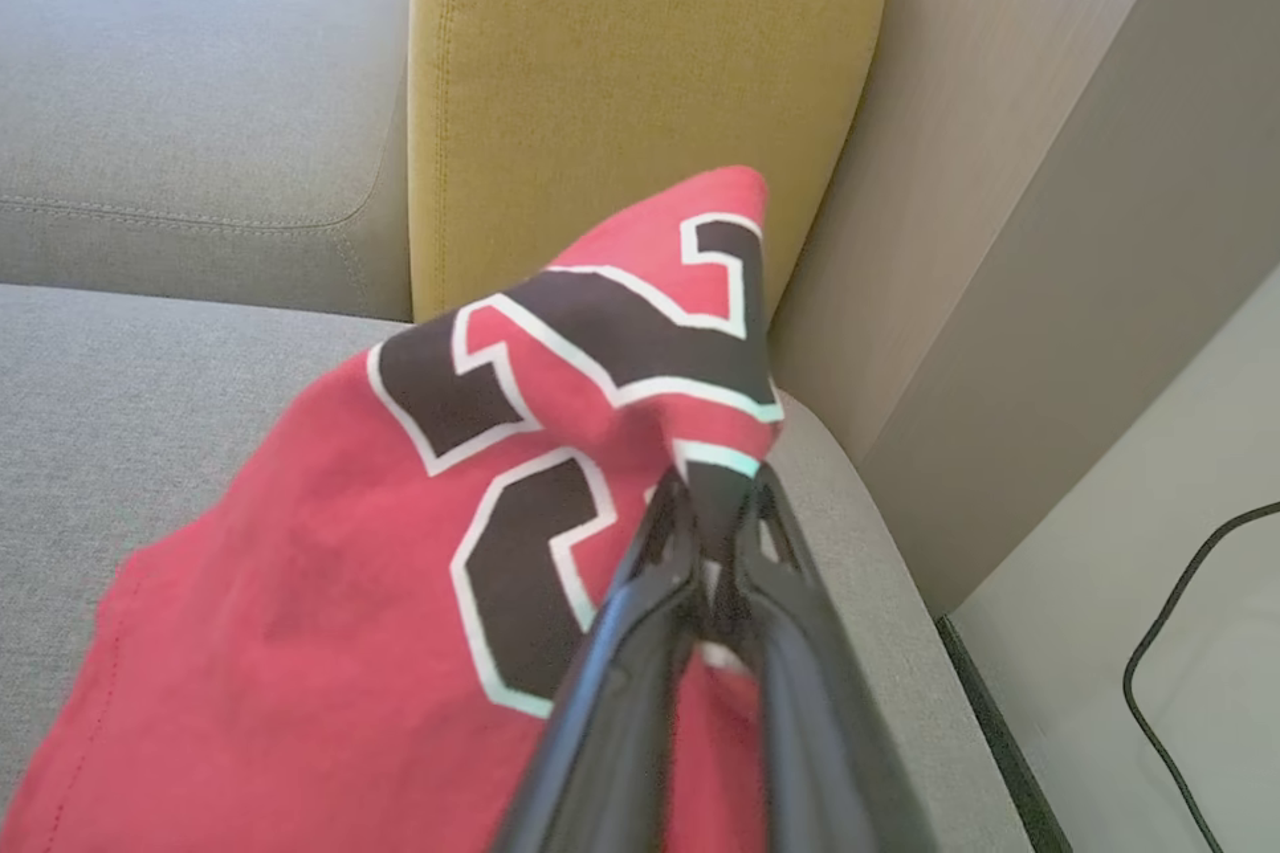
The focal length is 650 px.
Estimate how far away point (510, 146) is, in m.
0.432
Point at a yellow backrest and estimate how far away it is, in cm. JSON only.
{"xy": [640, 29], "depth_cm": 39.9}
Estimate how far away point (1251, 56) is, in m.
0.310
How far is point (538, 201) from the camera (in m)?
0.460
